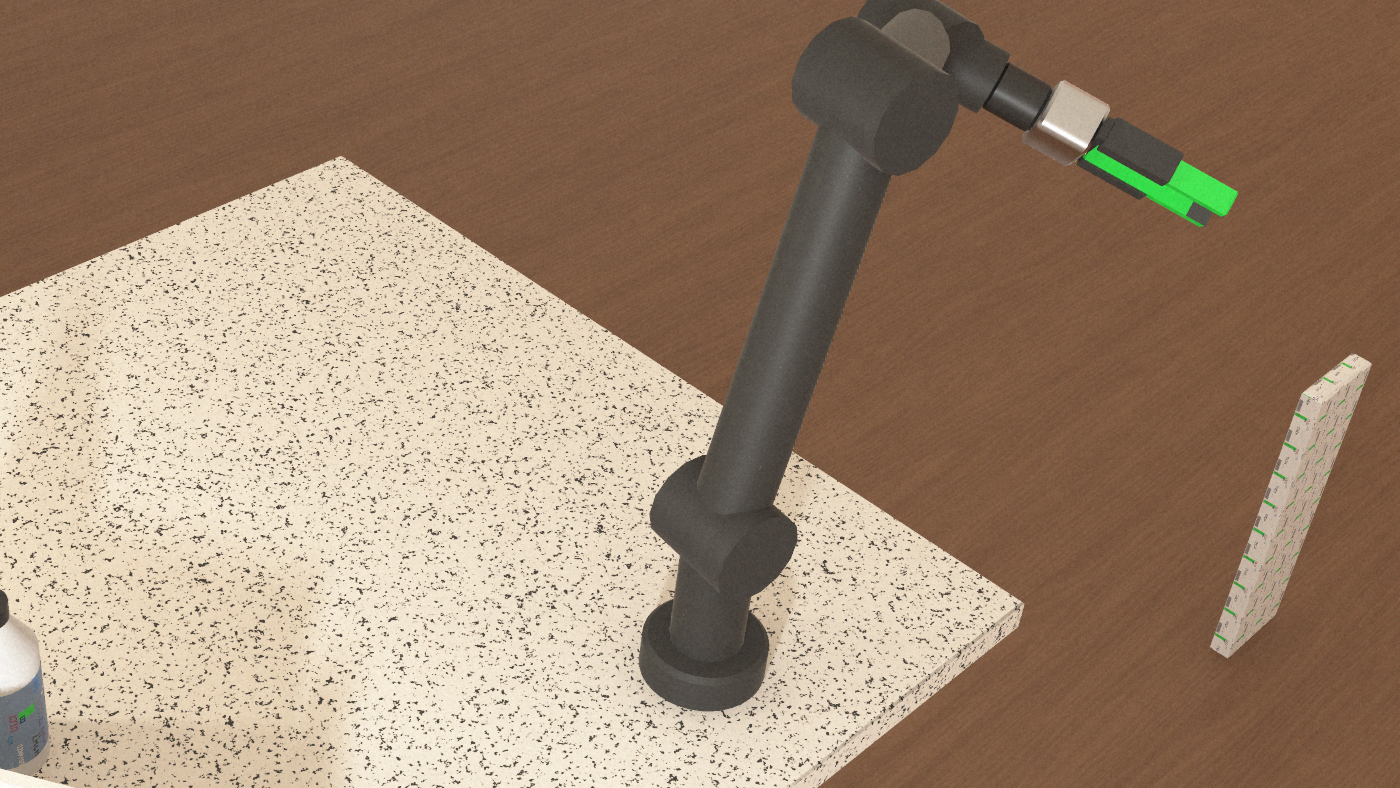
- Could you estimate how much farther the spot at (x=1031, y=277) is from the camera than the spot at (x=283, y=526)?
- 2.07 m.
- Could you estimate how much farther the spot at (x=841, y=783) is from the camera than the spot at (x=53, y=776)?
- 1.30 m.
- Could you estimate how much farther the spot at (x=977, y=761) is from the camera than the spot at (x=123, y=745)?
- 1.33 m.
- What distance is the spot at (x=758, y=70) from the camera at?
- 4.21 m.
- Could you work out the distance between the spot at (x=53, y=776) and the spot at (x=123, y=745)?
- 0.05 m.
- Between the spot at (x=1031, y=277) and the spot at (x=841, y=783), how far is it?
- 1.28 m.
